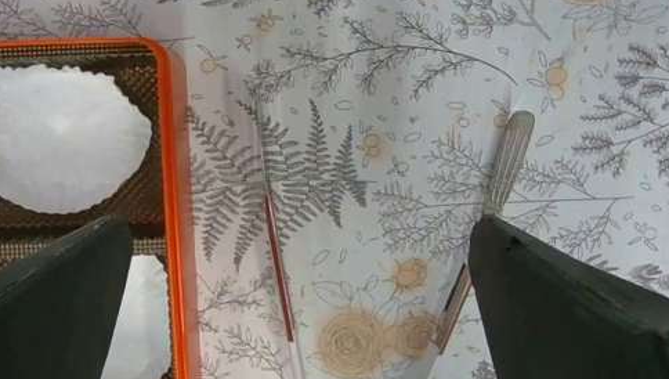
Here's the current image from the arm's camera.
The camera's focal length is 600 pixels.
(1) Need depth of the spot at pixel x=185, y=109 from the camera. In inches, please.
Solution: Approximately 13.5 in.
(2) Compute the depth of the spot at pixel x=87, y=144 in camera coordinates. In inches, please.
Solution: I'd estimate 12.9 in.
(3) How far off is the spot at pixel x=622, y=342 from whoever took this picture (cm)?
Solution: Looks like 8.3 cm.
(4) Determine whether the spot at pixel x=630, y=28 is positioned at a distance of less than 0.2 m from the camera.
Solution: nope
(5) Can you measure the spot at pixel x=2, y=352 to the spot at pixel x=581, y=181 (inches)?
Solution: Somewhere around 13.6 in.
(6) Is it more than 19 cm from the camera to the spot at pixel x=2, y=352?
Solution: nope
